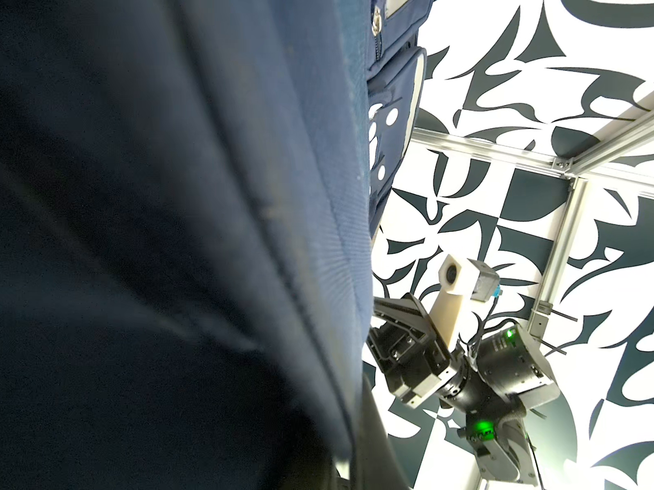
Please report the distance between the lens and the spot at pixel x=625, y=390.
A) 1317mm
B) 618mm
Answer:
B)
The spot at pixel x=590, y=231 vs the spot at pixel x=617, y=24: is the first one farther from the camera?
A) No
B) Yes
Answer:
B)
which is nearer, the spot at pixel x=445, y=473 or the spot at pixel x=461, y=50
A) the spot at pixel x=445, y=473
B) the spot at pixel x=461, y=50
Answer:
B)
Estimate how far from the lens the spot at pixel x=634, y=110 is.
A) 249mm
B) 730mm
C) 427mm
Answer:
C)
